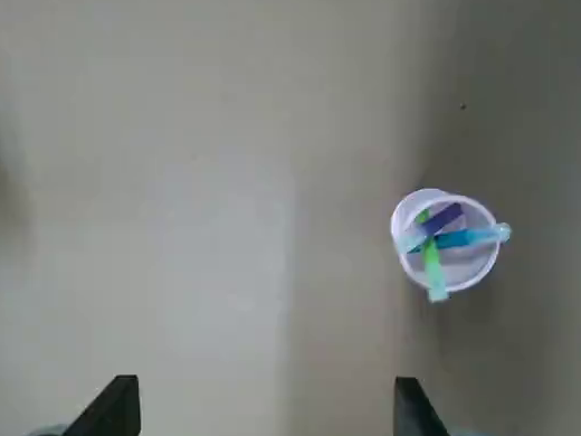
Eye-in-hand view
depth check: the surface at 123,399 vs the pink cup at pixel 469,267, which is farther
The pink cup at pixel 469,267.
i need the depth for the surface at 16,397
~591 mm.
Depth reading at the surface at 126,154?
~509 mm.
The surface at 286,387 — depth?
~544 mm.
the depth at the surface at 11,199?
~534 mm.
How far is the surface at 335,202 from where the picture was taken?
~494 mm.
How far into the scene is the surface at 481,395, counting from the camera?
~519 mm.
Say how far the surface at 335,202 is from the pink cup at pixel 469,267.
~159 mm.
